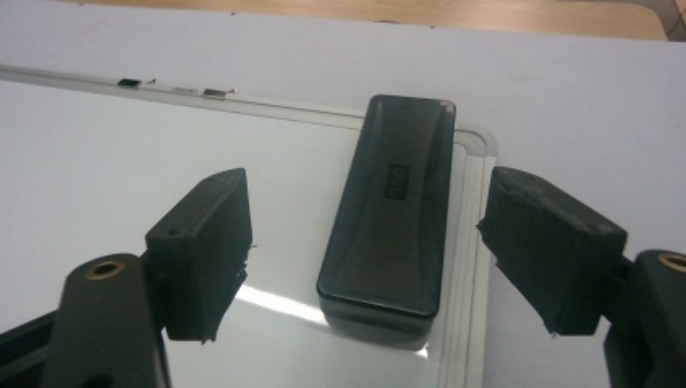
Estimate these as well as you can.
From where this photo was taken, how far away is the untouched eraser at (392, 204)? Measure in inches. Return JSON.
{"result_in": 6.5}
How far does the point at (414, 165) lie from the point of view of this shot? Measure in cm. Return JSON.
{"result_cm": 17.7}
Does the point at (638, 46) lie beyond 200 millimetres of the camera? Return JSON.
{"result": true}
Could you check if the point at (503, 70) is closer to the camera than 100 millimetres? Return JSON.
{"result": false}
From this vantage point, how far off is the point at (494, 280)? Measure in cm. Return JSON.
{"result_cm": 17.7}
